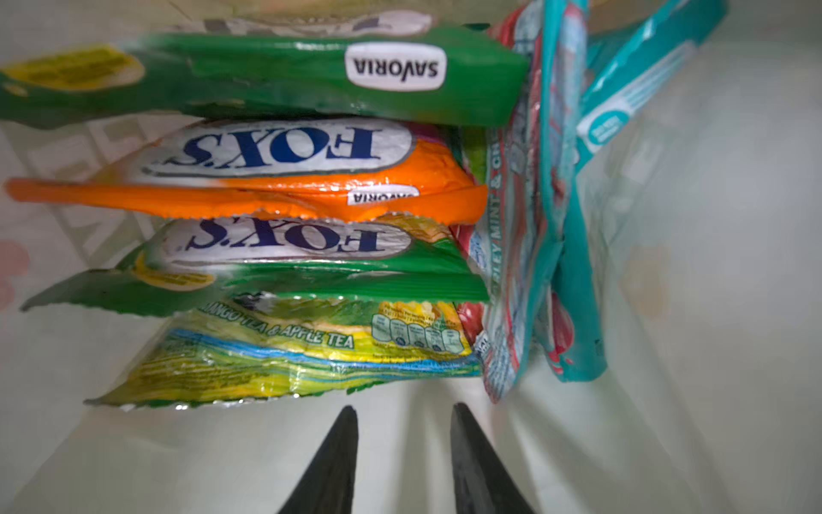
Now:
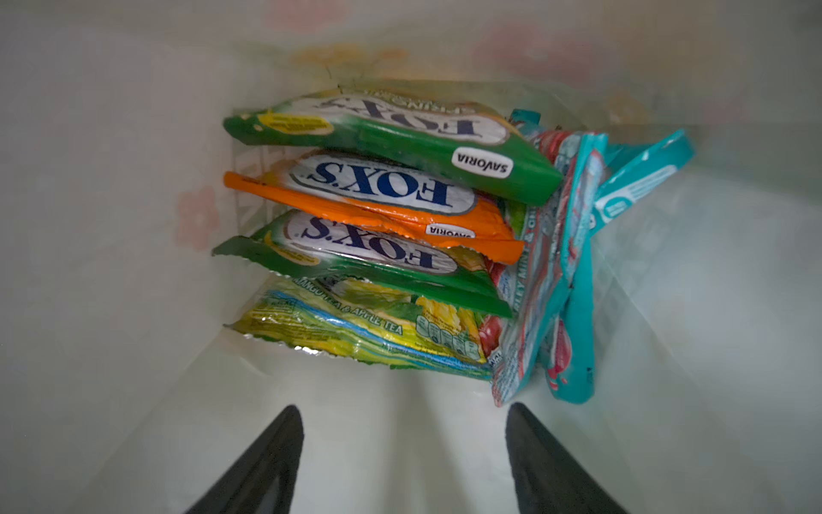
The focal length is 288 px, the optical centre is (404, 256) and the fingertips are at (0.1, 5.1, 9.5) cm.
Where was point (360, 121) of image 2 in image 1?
[178, 38]
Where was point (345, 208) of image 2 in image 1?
[211, 195]
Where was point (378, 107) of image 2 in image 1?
[229, 24]
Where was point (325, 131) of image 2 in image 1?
[135, 74]
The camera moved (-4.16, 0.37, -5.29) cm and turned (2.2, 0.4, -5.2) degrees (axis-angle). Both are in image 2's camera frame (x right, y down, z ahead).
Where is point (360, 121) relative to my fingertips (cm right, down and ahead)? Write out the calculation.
Same point in image 1: (178, 38)
Lens distortion: small
With the camera's turn undone = (178, 38) rotated by (-2.2, -0.4, 5.2) degrees = (201, 35)
Disparity in x = 201 - 360 = -159 px
Pixels from centre = 201 - 404 = -203 px
Depth = (focal length × move right - pixels from centre × move ahead) / disparity = (288 × (-4.16) - (-203) × (-5.29)) / (-159) = (-1198.08 - 1073.87) / (-159) = -2271.95 / (-159) = 14.3 cm
Right of the camera ≈ -2.2 cm
Down from the camera ≈ -6.3 cm
Offset = (right, down, depth) - fingertips = (-2.2, -6.3, 14.3) - (0.1, 5.1, 9.5) = (-2.3, -11.4, 4.8) cm
If I closed now, would that point be between the fingertips? no
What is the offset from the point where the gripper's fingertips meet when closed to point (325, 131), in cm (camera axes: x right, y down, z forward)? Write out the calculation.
Same point in image 1: (135, 74)
Lens distortion: small
With the camera's turn undone = (135, 74) rotated by (-2.2, -0.4, 5.2) degrees = (155, 65)
Disparity in x = 155 - 325 = -170 px
Pixels from centre = 155 - 404 = -249 px
Depth = (focal length × move right - pixels from centre × move ahead) / disparity = (288 × (-4.16) - (-249) × (-5.29)) / (-170) = (-1198.08 - 1317.21) / (-170) = -2515.29 / (-170) = 14.8 cm
Right of the camera ≈ -4.1 cm
Down from the camera ≈ -6.0 cm
Offset = (right, down, depth) - fingertips = (-4.1, -6.0, 14.8) - (0.1, 5.1, 9.5) = (-4.2, -11.1, 5.3) cm
If I closed now, would that point be between the fingertips? no
